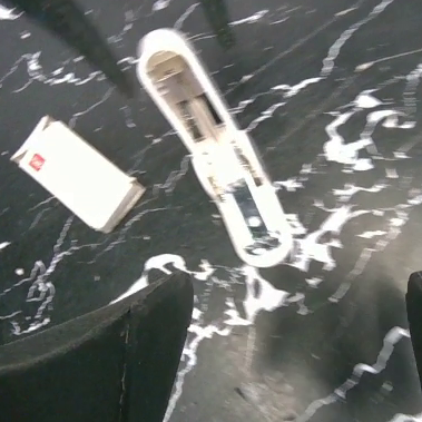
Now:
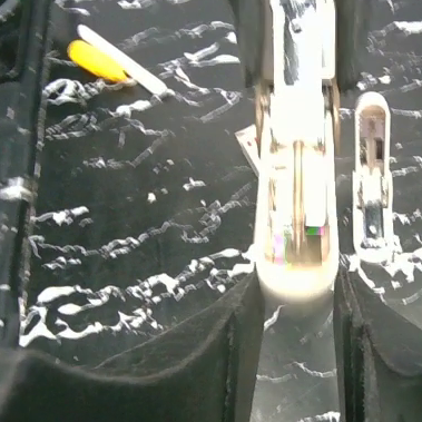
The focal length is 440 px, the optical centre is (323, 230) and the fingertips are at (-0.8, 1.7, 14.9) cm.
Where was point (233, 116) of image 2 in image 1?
[4, 127]
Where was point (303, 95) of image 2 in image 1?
out of view
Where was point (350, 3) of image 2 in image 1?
out of view
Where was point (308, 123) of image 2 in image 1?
out of view
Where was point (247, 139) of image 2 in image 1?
[30, 160]
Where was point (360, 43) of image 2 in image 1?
out of view
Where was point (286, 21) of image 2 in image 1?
out of view
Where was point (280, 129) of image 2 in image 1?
out of view
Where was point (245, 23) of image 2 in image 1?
out of view
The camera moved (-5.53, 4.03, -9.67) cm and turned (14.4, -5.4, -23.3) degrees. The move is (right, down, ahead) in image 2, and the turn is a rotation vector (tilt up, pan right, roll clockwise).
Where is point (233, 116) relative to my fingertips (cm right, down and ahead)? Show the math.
Match in image 1: (4, 127)
Lens distortion: small
Without the rotation = (4, 127) rotated by (-14.4, 5.4, 23.3) degrees = (115, 143)
Parallax in x = 115 - 233 = -118 px
Pixels from centre = 115 - 323 = -208 px
Depth = (focal length × move right - pixels from centre × move ahead) / parallax = (440 × (-5.53) - (-208) × (-9.67)) / (-118) = (-2433.2 - 2011.36) / (-118) = -4444.56 / (-118) = 37.7 cm
Right of the camera = (x - centre x) × depth / focal length = (233 - 323) × 37.7 / 440 = -7.7 cm
Down from the camera = (y - centre y) × depth / focal length = (116 - 230) × 37.7 / 440 = -9.8 cm
From the fingertips = (right, down, depth) - fingertips = (-7.7, -9.8, 37.7) - (-0.8, 1.7, 14.9) = (-6.9, -11.5, 22.8) cm
Between the fingers? no
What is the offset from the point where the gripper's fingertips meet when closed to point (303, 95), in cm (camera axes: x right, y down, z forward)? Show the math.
Match in image 1: out of view, so can't triangulate
Estimated depth ≈ 14.2 cm
Right of the camera = (x - centre x) × depth / focal length = (303 - 323) × 14.2 / 440 = -0.6 cm
Down from the camera = (y - centre y) × depth / focal length = (95 - 230) × 14.2 / 440 = -4.4 cm
From the fingertips = (right, down, depth) - fingertips = (-0.6, -4.4, 14.2) - (-0.8, 1.7, 14.9) = (0.2, -6.1, -0.7) cm
Between the fingers? no
